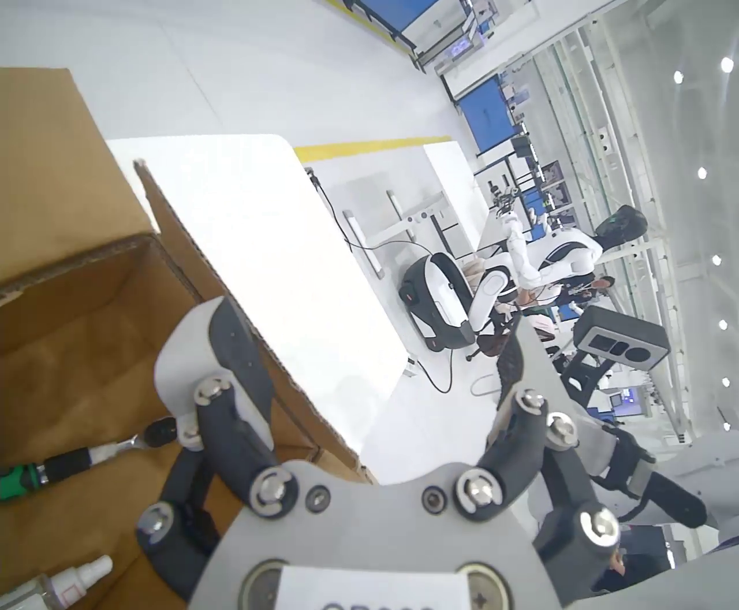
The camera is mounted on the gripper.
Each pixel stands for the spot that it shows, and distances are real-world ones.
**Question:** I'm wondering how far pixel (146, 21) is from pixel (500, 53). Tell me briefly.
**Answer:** The distance separating pixel (500, 53) and pixel (146, 21) is roughly 5.30 meters.

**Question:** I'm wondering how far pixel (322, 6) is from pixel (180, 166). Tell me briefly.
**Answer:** The distance separating pixel (180, 166) and pixel (322, 6) is roughly 3.08 meters.

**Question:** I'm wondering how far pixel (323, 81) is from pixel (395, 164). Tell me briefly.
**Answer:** The distance separating pixel (395, 164) and pixel (323, 81) is roughly 0.89 meters.

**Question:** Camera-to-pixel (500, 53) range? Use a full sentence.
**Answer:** The estimated depth of pixel (500, 53) from the camera is 4.25 meters.

